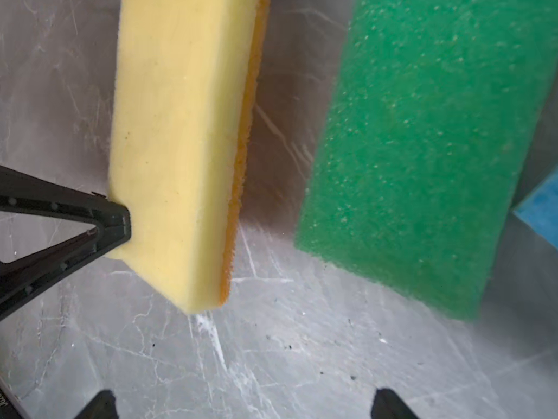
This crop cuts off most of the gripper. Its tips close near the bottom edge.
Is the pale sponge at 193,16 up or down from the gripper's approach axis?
up

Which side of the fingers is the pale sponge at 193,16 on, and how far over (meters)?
0.016 meters left

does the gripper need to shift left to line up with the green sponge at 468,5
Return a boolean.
false

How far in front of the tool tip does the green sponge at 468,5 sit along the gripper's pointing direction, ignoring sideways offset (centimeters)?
7.1 centimeters

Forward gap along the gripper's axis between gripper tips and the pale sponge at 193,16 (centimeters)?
8.4 centimeters

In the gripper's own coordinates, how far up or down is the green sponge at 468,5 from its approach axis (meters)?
0.087 meters up

